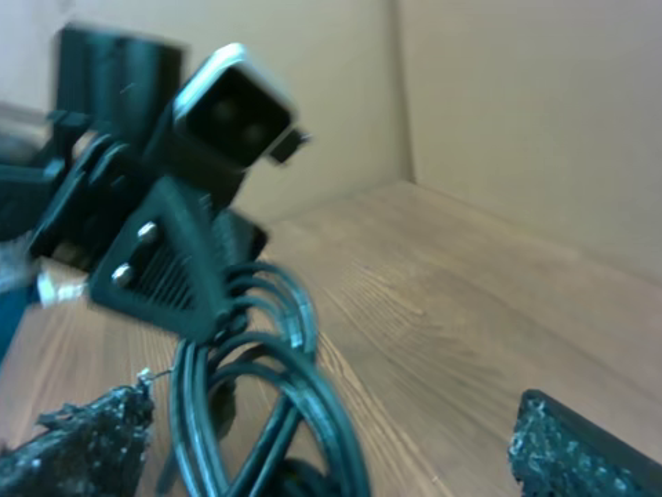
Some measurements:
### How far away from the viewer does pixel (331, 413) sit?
0.114 metres

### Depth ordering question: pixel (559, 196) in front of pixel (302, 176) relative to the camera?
Yes

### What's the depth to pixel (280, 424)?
0.123 metres

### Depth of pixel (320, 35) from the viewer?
0.844 metres

